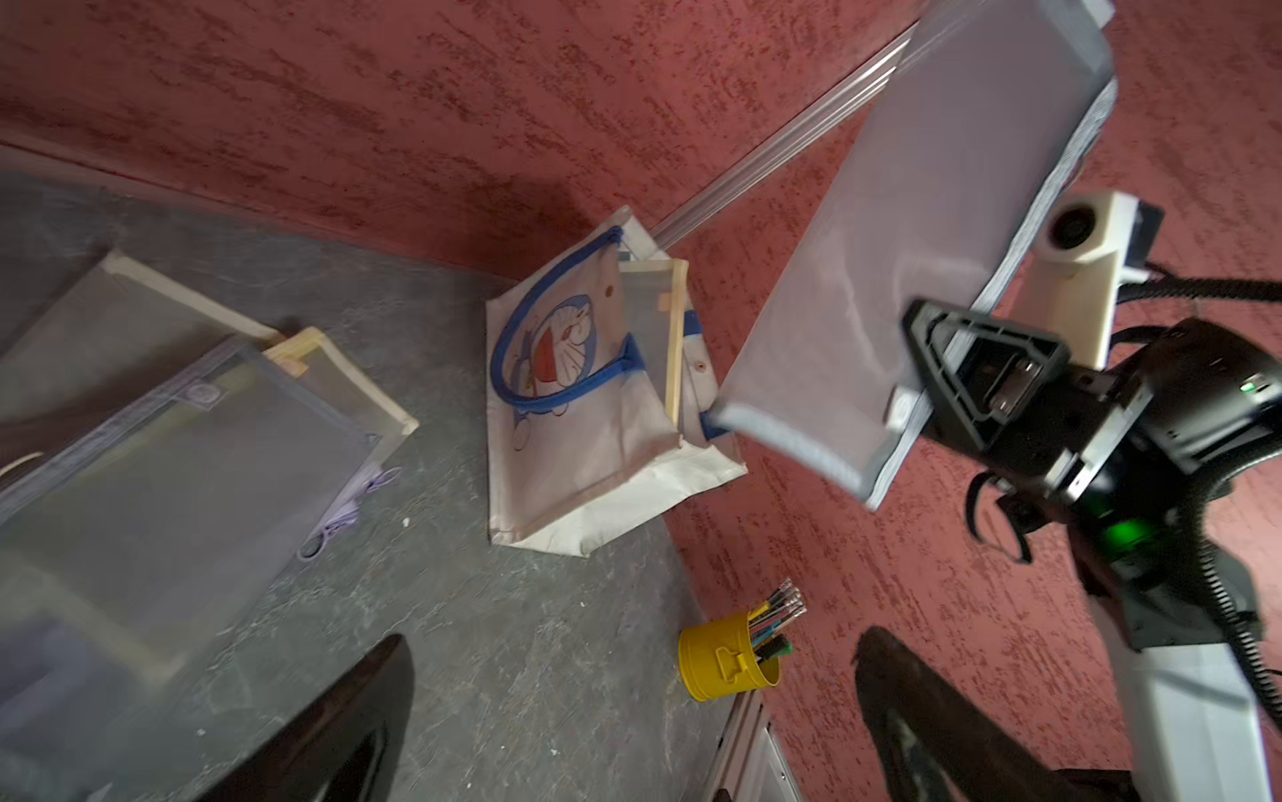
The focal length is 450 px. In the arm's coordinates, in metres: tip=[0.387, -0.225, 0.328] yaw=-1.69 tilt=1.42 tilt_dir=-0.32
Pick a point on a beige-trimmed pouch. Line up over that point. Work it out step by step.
Beige-trimmed pouch: pixel (652, 327)
Going straight down, the gripper lands: below the image
Offset right in the image: about 0.159 m
Offset up in the image: about 0.401 m
Image right, in the arm's axes = (cos(yaw), sin(yaw)) = (cos(-1.69), sin(-1.69)) = (-0.119, -0.993)
Image up, in the arm's axes = (-sin(yaw), cos(yaw)) = (0.993, -0.119)
Move = offset right * image right + offset up * image up = 0.159 * (-0.119, -0.993) + 0.401 * (0.993, -0.119) = (0.379, -0.206) m
Goal = tip + move = (0.387, -0.225) + (0.379, -0.206) = (0.766, -0.431) m
Distance to move = sqrt(0.379^2 + (-0.206)^2) = 0.431 m
Lined up before the move (within 0.02 m)? 0.431 >= 0.02, so no
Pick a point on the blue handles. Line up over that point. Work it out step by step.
Blue handles: pixel (629, 362)
Going straight down, the gripper lands: below the image
Offset right in the image: about 0.108 m
Offset up in the image: about 0.280 m
Image right, in the arm's axes = (cos(yaw), sin(yaw)) = (cos(-1.69), sin(-1.69)) = (-0.119, -0.993)
Image up, in the arm's axes = (-sin(yaw), cos(yaw)) = (0.993, -0.119)
Move = offset right * image right + offset up * image up = 0.108 * (-0.119, -0.993) + 0.280 * (0.993, -0.119) = (0.265, -0.141) m
Goal = tip + move = (0.387, -0.225) + (0.265, -0.141) = (0.652, -0.366) m
Distance to move = sqrt(0.265^2 + (-0.141)^2) = 0.300 m
Lined up before the move (within 0.02 m)? 0.300 >= 0.02, so no
